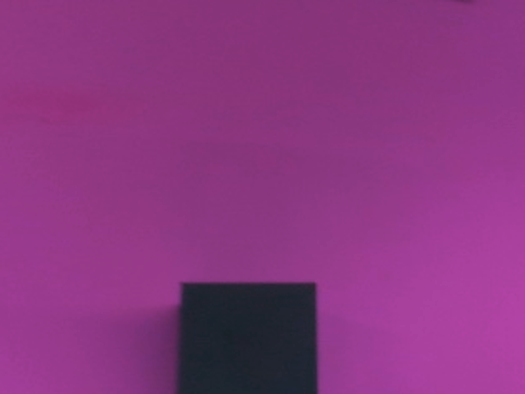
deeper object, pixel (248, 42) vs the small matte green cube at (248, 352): pixel (248, 42)
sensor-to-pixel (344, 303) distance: 32.0 cm
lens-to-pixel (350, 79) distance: 35.4 cm
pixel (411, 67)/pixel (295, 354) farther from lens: pixel (411, 67)
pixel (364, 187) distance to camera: 33.5 cm
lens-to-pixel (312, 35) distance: 35.9 cm
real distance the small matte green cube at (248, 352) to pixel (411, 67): 17.2 cm
